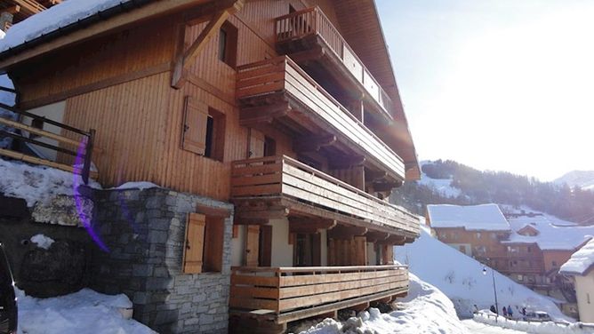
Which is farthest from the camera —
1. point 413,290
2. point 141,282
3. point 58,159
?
point 413,290

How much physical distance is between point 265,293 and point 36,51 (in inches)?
364

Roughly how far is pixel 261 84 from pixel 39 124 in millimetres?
7408

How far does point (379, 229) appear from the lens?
693 inches

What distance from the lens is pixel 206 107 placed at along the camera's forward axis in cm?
1088

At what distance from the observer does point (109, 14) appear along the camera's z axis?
9734 mm

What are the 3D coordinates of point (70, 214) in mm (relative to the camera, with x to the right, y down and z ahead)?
(-4999, 1051, 9133)

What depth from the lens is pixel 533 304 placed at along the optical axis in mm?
50938

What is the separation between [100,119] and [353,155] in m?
10.0

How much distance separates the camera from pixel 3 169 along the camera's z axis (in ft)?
27.1

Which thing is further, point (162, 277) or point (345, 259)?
point (345, 259)

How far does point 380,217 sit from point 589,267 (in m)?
22.4

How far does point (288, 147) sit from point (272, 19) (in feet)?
15.3

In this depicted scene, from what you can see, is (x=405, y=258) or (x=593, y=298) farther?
(x=405, y=258)

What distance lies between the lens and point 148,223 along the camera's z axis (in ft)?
29.2

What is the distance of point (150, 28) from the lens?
1083cm

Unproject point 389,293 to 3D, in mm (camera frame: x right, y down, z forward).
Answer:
(4004, 5512, 17984)

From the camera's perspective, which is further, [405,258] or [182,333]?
[405,258]

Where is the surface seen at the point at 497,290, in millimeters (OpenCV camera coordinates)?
(26177, 16077, 53969)

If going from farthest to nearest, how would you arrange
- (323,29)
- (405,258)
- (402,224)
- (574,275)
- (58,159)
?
(405,258)
(574,275)
(402,224)
(323,29)
(58,159)

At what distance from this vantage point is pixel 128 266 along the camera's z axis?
8852mm

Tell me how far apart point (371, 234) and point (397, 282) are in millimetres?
2621

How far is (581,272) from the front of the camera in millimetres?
29844
